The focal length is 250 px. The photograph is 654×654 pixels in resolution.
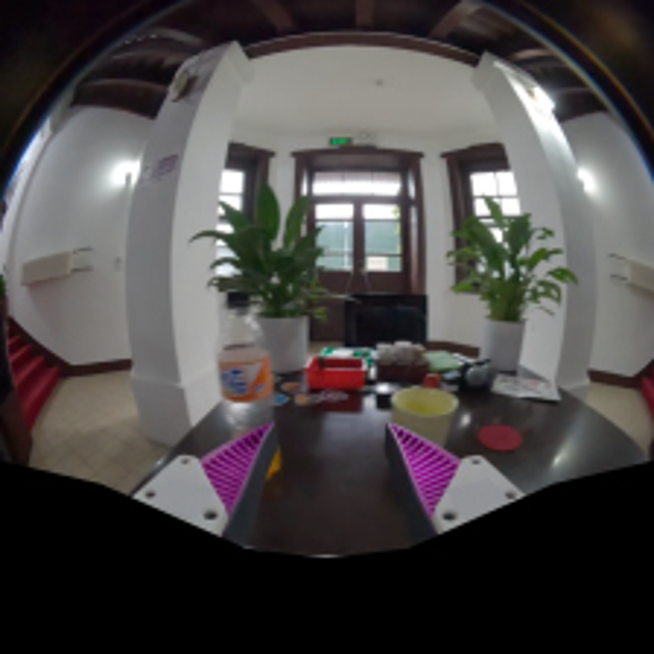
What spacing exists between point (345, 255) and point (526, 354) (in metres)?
3.062

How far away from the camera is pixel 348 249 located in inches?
149.60

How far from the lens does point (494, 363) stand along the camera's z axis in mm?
666

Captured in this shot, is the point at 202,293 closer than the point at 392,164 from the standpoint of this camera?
Yes

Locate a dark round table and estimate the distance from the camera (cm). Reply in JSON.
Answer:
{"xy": [328, 512], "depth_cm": 23.4}

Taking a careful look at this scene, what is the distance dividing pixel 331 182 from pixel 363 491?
4.202 meters

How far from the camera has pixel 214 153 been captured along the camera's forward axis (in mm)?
1244

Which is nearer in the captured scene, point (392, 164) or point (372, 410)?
point (372, 410)

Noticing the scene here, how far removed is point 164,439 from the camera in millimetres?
1284

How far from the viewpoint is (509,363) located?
64.3cm

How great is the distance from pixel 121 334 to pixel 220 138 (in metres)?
2.789

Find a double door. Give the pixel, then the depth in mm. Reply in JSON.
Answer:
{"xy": [363, 229], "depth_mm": 3701}

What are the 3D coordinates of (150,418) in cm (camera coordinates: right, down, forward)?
(-116.4, 61.0, 127.3)

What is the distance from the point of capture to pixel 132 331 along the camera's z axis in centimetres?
121.1

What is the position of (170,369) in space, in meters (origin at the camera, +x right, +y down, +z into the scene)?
(-0.870, 0.241, 1.198)

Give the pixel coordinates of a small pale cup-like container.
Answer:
(424, 413)

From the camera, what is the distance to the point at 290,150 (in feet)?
10.782

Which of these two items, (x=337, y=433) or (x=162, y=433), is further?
(x=162, y=433)

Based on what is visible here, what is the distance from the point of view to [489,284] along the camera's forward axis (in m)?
0.705

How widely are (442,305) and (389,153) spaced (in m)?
2.396
